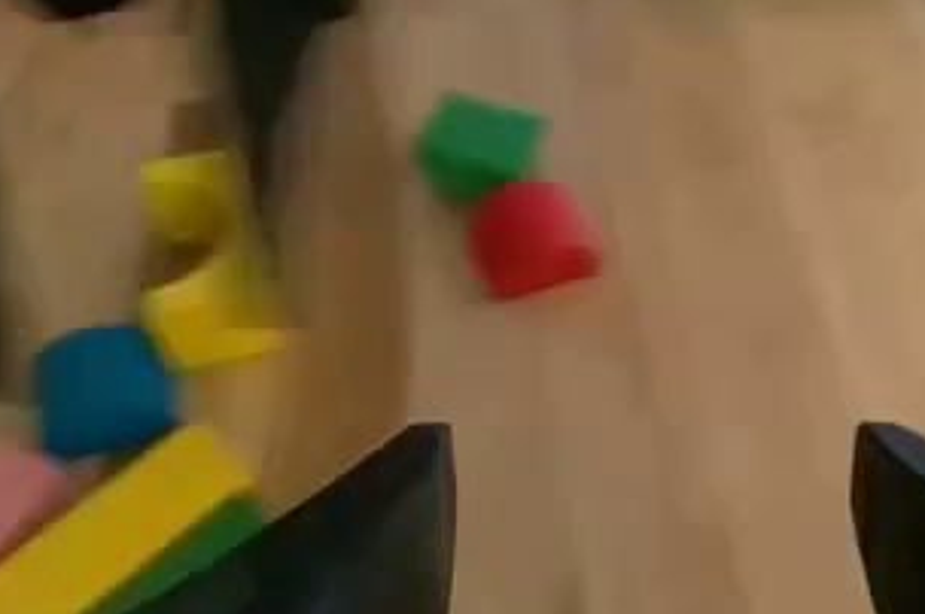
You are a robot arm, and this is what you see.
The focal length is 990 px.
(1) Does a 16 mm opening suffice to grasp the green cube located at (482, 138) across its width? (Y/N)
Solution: N
